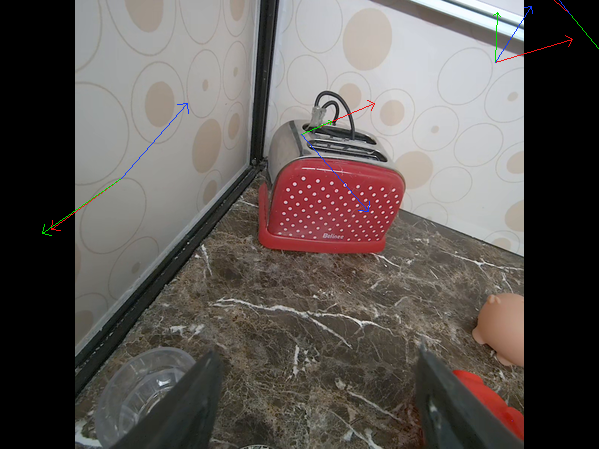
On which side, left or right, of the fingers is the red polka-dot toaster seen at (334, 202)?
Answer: right
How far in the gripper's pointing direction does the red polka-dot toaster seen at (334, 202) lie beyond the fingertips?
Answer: 13.6 in
